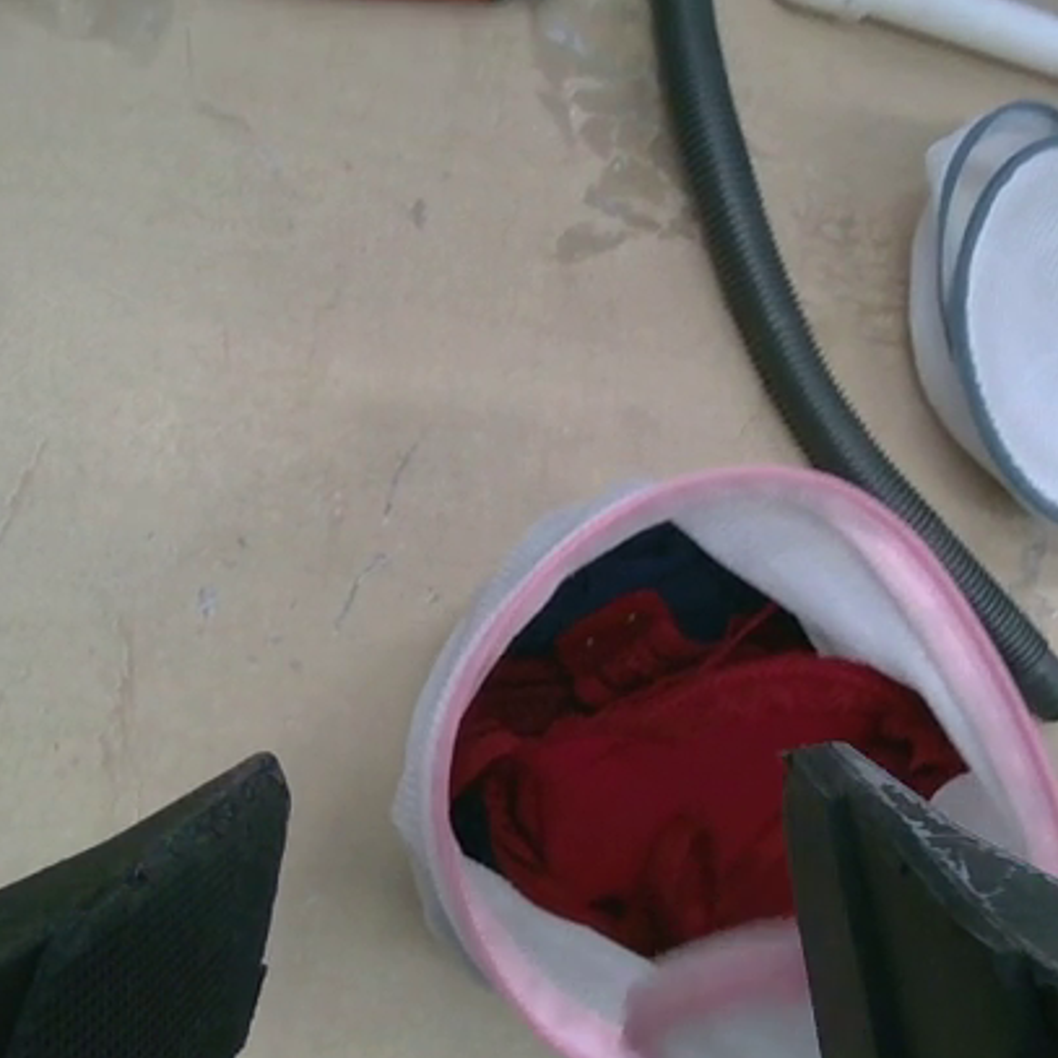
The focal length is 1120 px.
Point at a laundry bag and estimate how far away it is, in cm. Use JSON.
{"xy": [736, 586], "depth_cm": 30.0}
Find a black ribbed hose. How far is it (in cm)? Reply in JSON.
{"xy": [827, 430], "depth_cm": 43.1}
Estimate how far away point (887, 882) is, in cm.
11.3
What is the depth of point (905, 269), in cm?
49.6
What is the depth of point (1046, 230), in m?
0.452
